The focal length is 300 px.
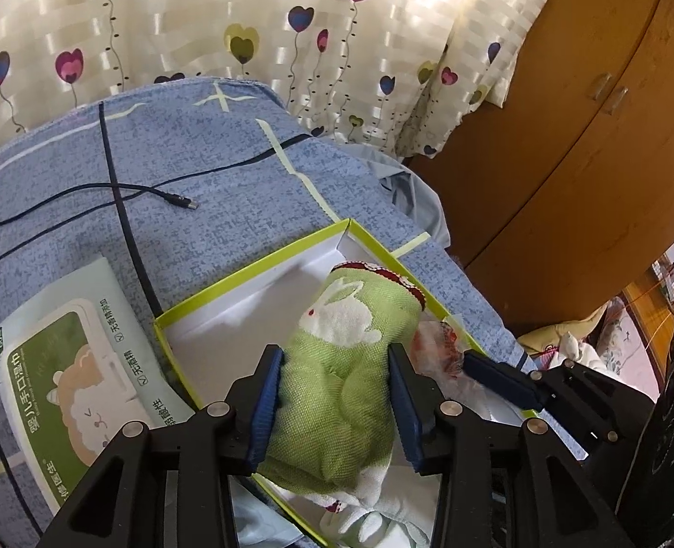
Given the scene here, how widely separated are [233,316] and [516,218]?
33.62 inches

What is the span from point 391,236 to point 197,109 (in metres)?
0.26

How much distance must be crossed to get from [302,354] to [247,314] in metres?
0.08

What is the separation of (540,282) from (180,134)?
95.5cm

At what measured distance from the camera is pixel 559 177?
0.60 m

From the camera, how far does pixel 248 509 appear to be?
8.3 cm

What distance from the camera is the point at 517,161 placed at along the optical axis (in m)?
0.68

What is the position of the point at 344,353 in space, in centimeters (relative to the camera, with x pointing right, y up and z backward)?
(0.3, -3.0, -10.9)

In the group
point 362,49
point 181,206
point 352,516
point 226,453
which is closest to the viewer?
point 226,453

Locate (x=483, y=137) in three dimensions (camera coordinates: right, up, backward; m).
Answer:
(0.429, 0.399, -0.726)

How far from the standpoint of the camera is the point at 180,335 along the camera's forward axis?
0.501 feet

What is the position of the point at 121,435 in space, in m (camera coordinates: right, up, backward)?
(-0.060, -0.045, -0.057)

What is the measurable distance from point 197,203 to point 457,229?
88.5 cm

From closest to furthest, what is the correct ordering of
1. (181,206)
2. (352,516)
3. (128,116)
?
(352,516) < (181,206) < (128,116)

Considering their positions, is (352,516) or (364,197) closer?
(352,516)

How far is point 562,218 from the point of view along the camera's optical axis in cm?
64.2

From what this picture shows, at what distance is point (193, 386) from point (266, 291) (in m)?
0.08

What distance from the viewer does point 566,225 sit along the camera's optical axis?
0.64 m

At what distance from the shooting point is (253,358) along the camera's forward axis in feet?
0.55

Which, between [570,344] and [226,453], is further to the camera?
[570,344]

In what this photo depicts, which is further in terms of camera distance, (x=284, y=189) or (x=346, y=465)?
(x=284, y=189)

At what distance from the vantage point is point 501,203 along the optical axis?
77.7 centimetres

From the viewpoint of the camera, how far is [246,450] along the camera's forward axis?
0.209 feet
